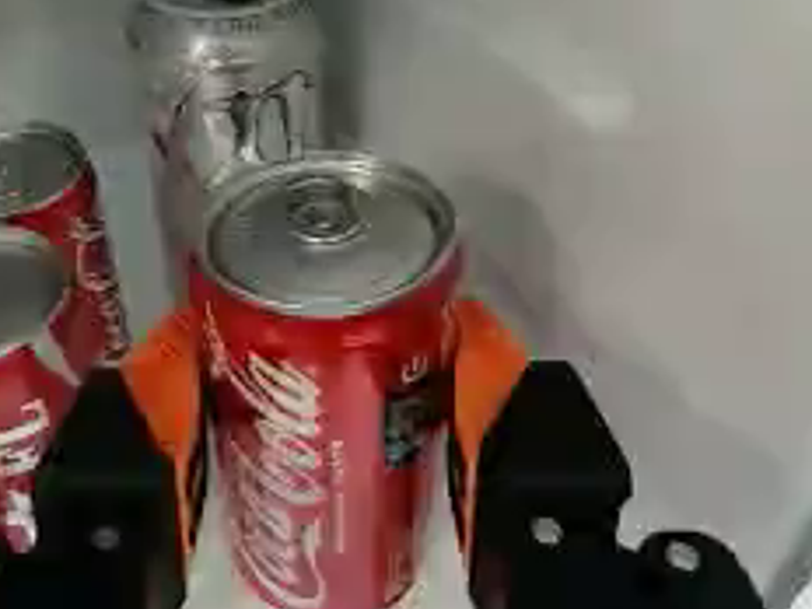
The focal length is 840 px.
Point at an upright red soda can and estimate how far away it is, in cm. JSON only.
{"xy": [316, 488], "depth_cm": 15.7}
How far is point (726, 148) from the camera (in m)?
0.163
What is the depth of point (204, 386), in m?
0.165
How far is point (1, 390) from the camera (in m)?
0.213
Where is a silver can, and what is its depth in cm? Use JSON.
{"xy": [225, 68], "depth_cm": 25.8}
